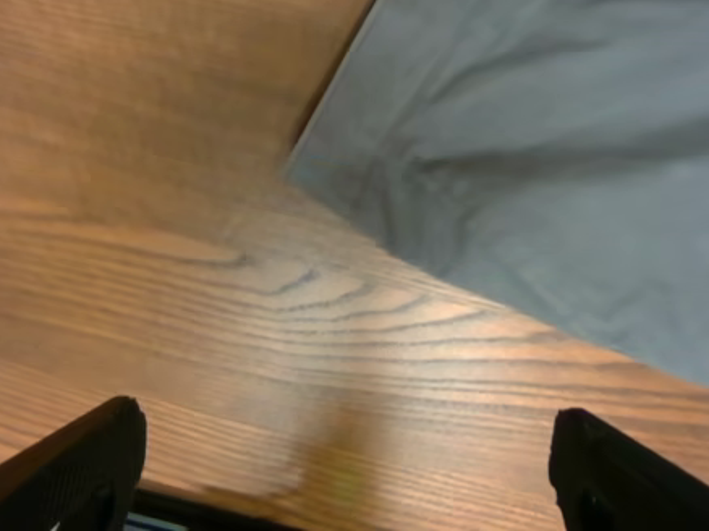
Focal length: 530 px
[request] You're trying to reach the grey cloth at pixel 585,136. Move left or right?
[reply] Right, as far as I can tell.
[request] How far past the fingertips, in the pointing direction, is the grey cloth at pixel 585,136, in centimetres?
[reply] Approximately 16.7 cm.
